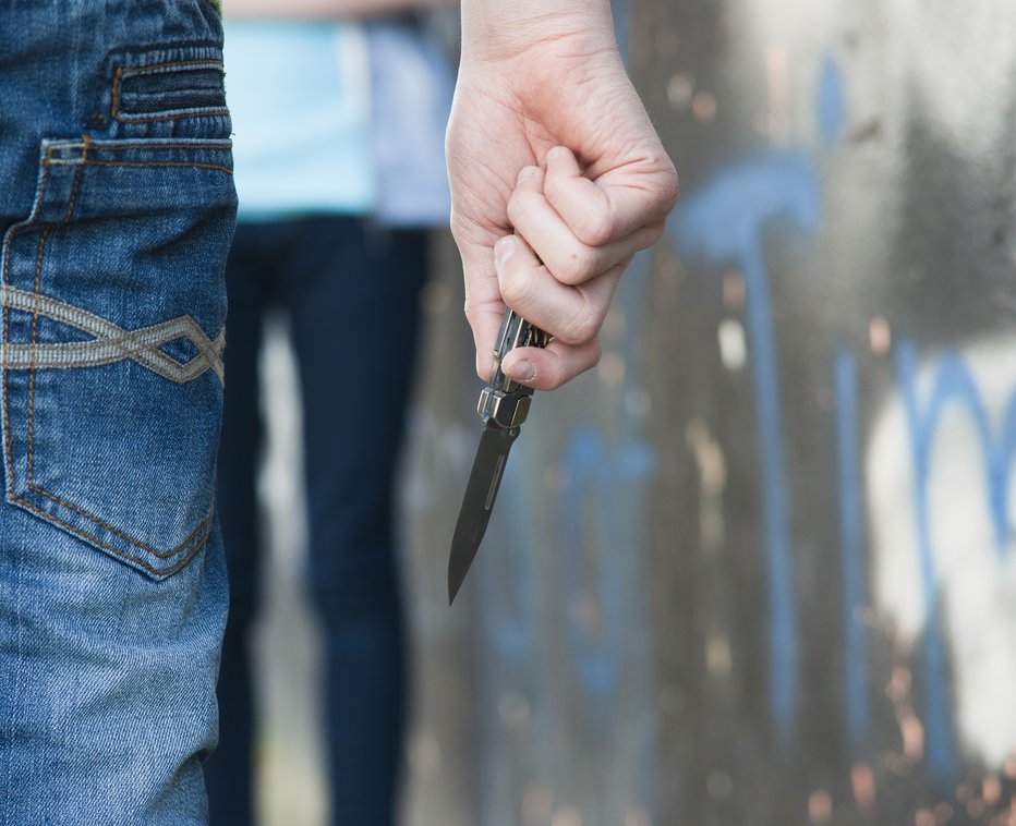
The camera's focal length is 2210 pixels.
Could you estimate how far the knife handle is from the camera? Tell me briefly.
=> Depth: 88.6 cm.
